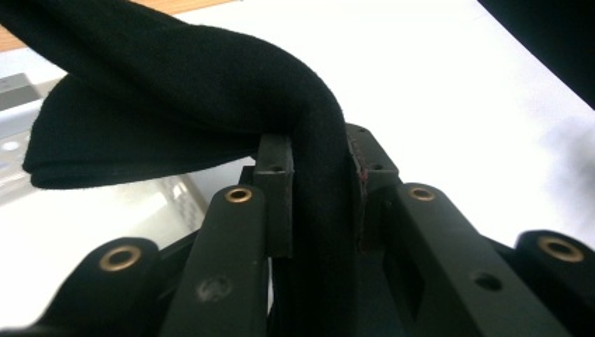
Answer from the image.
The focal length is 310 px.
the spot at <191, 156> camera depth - 5 in
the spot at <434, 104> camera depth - 15 in
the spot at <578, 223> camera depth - 14 in
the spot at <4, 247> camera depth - 8 in
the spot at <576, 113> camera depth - 18 in
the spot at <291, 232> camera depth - 3 in
